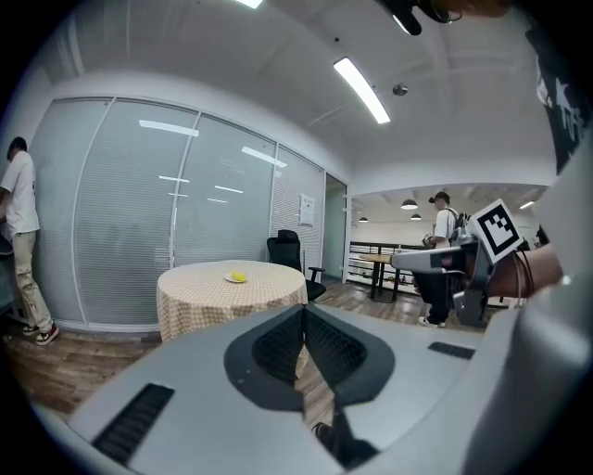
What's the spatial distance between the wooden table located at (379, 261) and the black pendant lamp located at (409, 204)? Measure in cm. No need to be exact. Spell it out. Two hundred eight centimetres
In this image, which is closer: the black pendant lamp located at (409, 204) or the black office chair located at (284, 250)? The black office chair
